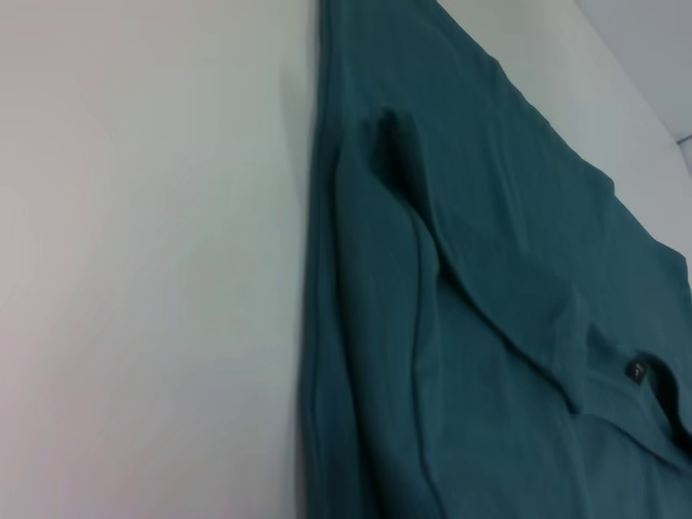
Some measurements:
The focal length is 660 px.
1. Camera-wise, the label at <638, 371> or pixel <260, 97>, which is closer?
(1) the label at <638, 371> (2) pixel <260, 97>
(2) pixel <260, 97>
2. Looking at this photo, what's the depth of pixel <575, 168>?
(1) 271 mm (2) 574 mm (3) 128 mm
(2) 574 mm
3. Pixel <573, 243> or pixel <474, 399>, farther from camera?
(1) pixel <474, 399> (2) pixel <573, 243>
(2) pixel <573, 243>
4. Measure pixel <260, 97> to pixel <573, 243>, straight line.
(1) 917 mm (2) 440 mm (3) 635 mm (4) 305 mm
(4) 305 mm
